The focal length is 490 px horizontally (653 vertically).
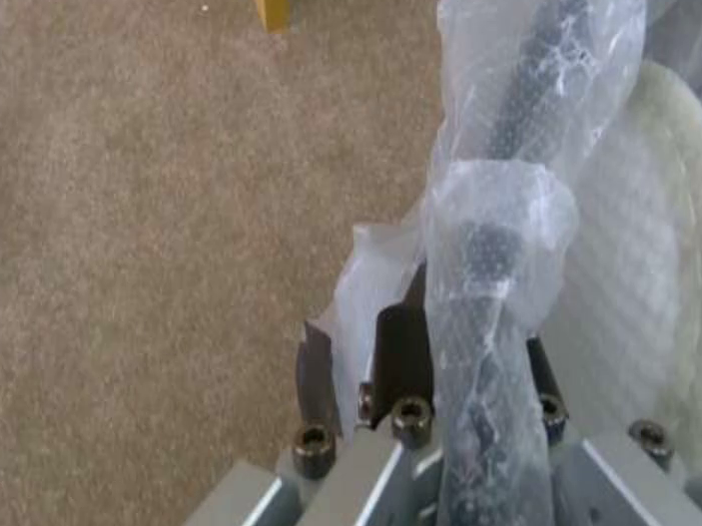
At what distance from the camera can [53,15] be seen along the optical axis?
0.537 metres

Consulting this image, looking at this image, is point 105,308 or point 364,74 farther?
point 364,74

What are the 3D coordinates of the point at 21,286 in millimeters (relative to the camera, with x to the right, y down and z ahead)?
(-266, 15, 420)

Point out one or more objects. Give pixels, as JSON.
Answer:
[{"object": "white slipper", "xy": [661, 288]}]

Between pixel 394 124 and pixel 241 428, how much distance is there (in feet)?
0.910

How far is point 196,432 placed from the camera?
382mm

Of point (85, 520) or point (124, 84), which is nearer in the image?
point (85, 520)

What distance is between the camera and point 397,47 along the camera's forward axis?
558mm

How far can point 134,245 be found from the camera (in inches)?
17.36

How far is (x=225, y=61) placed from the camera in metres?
0.530

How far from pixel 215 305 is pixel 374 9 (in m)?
0.327

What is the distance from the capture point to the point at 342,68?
0.539m

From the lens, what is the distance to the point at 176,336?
1.348 feet

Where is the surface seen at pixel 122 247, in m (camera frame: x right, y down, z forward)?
(-0.195, -0.010, 0.440)

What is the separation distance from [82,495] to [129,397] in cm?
5.9

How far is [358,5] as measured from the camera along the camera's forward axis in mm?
578

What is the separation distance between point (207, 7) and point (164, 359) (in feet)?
1.014
